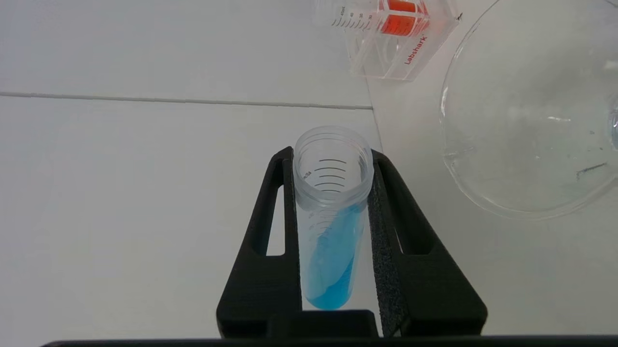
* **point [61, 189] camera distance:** 30.9 cm
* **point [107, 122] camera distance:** 34.5 cm
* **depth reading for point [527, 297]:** 23.2 cm
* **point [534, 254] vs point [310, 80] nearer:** Point [534, 254]
